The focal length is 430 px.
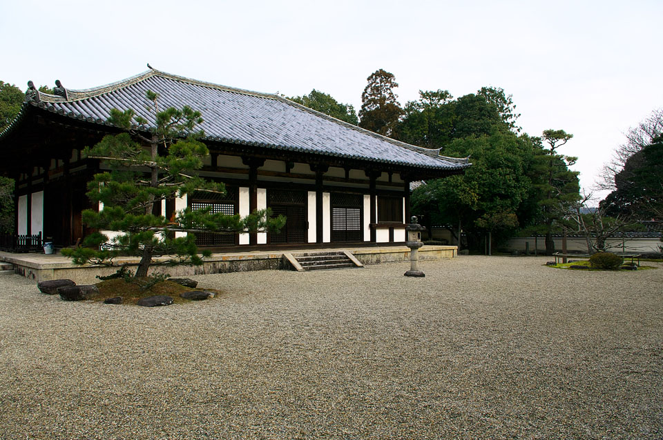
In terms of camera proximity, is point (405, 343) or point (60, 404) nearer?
point (60, 404)

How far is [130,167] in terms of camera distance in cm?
1026

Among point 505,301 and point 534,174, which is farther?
point 534,174

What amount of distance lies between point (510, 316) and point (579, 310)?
4.11 feet

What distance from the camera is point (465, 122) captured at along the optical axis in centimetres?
3291

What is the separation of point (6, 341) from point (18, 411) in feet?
7.05

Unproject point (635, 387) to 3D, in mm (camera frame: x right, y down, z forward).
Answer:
(2262, 1253, 3186)

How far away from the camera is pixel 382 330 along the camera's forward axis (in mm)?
4891

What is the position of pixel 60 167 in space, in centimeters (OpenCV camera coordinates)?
(-767, -148, 1210)

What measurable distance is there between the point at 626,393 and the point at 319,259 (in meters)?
9.95

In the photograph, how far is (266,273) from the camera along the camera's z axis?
11.0m

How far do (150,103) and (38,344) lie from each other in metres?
9.95

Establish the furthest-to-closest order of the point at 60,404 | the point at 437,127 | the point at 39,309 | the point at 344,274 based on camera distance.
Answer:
the point at 437,127
the point at 344,274
the point at 39,309
the point at 60,404

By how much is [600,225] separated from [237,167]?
1326 cm

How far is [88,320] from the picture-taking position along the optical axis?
5359 mm

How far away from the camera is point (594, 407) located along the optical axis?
283 cm

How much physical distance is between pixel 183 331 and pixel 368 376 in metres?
2.44

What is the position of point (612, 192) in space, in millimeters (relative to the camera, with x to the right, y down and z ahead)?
(17744, -1720, 26953)

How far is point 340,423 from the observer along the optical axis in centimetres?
261

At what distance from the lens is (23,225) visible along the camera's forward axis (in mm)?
15430

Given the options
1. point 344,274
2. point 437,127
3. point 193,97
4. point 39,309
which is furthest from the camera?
point 437,127

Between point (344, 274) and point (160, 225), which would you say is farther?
point (344, 274)

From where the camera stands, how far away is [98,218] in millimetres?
6359
